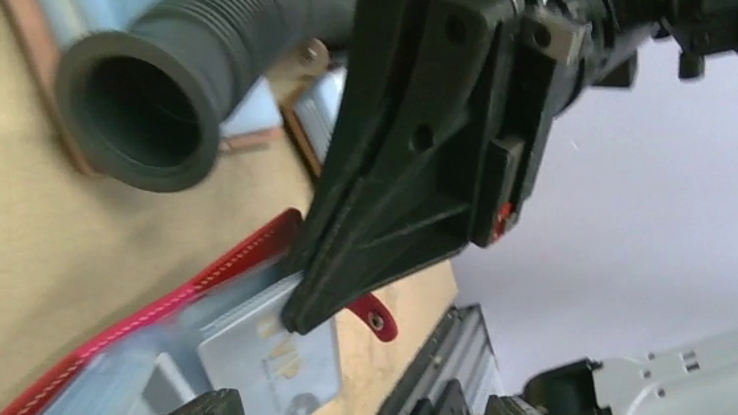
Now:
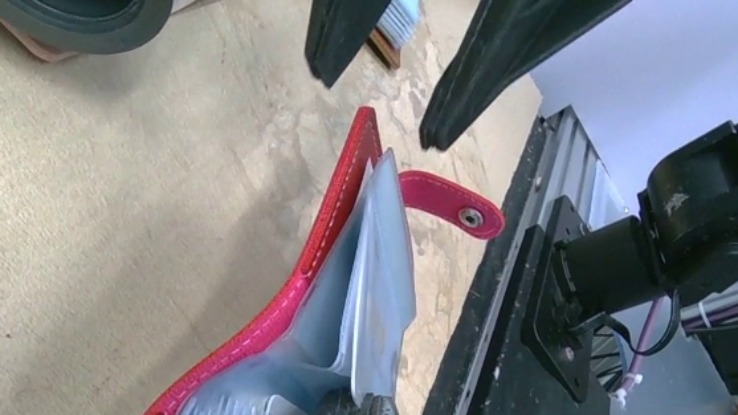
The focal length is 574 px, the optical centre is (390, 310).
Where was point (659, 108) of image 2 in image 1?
[548, 326]
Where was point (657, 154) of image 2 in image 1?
[538, 364]
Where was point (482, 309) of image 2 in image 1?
out of view
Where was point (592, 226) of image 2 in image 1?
[474, 411]
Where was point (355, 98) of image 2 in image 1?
hidden
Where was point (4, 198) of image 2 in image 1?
[18, 270]
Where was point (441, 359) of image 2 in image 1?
out of view
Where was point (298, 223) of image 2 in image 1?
hidden
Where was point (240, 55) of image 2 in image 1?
[229, 201]
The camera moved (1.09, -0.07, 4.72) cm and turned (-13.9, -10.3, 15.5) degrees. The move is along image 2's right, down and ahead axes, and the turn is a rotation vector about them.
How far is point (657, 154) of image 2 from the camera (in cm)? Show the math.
Match in image 1: (538, 364)
Lens distortion: small
With the camera's turn undone = (538, 364) rotated by (13.9, 10.3, -15.5) degrees = (648, 164)
Shift in y = 164 - 154 = 10 px
Pixels from centre = 164 - 310 = -146 px
Depth = (focal length * move down - pixels from centre * move ahead) / shift = (574 * (-0.07) - (-146) * 4.72) / 10 = (-40.18 - (-689.12)) / 10 = 648.94 / 10 = 64.9 cm
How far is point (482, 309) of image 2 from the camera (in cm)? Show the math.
Match in image 1: out of view, so can't triangulate
Depth by eye ≈ 34.5 cm
